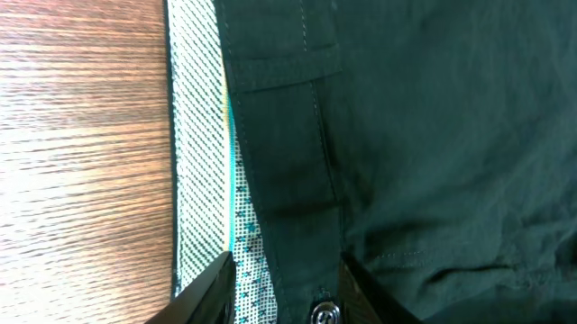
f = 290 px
What side-to-side motion aligns the claw with the fabric at x=407, y=133? In mm, please. Reply in plain English.
It's 61 millimeters right.
how far forward along the gripper's axis is the fabric at x=407, y=133 relative to the finger tips
In mm, please. Reply in plain English.
Around 69 millimeters to go.
Should the arm shift up or down, in the image from its camera, to be aimed at the fabric at x=407, y=133? Reply in plain English.
Move the hand up.
